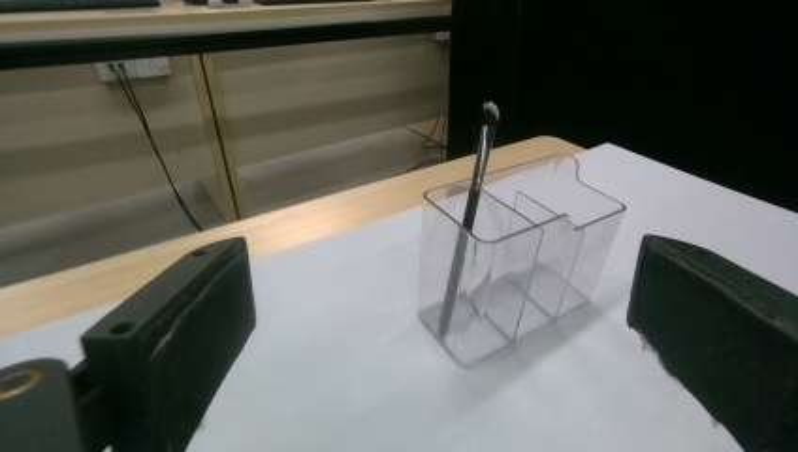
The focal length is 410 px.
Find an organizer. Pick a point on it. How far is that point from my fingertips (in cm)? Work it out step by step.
Where the fingertips would meet: pixel (434, 253), depth ≈ 11.4 cm
Organizer: pixel (510, 272), depth ≈ 22.7 cm
Ahead = object depth − fingertip depth = 22.7 − 11.4 = 11.3 cm
Right of the fingertips ≈ 5.2 cm
Down from the fingertips ≈ 1.8 cm
Straight-line distance = √(ahead² + right² + down²) = √(11.3² + 5.2² + 1.8²) = 12.6 cm
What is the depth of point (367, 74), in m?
1.575
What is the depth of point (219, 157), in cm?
137.6
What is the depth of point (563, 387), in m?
0.252
